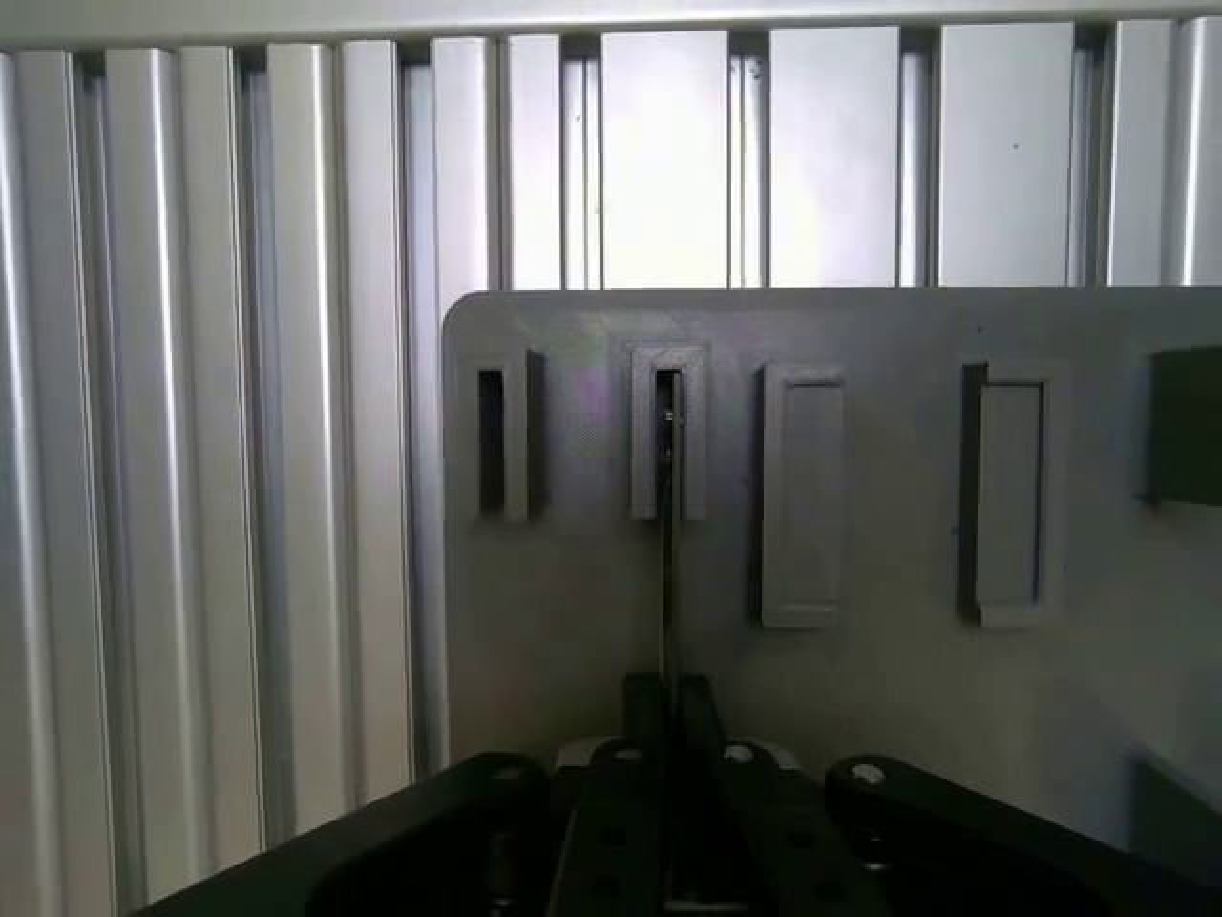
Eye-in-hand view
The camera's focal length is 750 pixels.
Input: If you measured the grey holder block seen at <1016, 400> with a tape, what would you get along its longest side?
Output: 0.058 m.
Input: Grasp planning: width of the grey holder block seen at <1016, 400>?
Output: 0.022 m.
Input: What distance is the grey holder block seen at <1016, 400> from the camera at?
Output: 0.162 m.
